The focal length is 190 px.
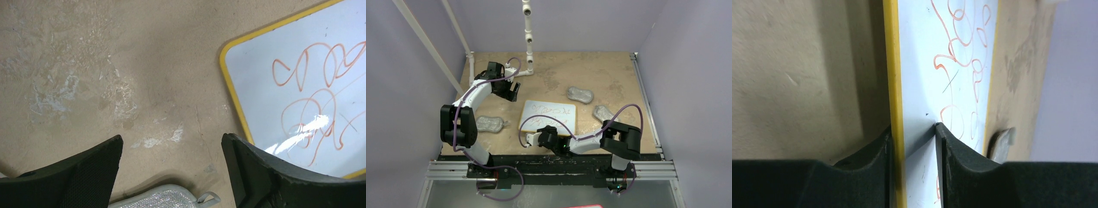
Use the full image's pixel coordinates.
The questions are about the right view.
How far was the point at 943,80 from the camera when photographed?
0.532 ft

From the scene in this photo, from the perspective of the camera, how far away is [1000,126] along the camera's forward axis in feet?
1.198

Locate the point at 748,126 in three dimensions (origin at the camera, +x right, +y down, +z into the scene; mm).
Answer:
(-84, 10, 91)

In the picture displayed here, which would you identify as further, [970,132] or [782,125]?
[970,132]

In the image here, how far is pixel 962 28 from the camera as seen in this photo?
0.576ft

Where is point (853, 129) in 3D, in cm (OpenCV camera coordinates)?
(-4.6, 1.6, 13.3)

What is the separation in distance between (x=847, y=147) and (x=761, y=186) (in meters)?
0.106

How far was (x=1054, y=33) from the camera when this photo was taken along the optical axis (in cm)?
52.1

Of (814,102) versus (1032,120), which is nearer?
(814,102)

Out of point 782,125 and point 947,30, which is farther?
point 947,30

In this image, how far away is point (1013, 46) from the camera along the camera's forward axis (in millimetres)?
328

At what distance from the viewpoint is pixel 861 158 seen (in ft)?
0.256

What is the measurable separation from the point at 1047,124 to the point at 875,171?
707 mm

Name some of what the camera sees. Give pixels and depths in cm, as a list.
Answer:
- whiteboard (926, 65): 13.8 cm

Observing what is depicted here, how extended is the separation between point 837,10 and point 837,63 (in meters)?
0.030

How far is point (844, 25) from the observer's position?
4.48 inches

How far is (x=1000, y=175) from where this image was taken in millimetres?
41

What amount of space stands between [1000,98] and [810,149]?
307 mm
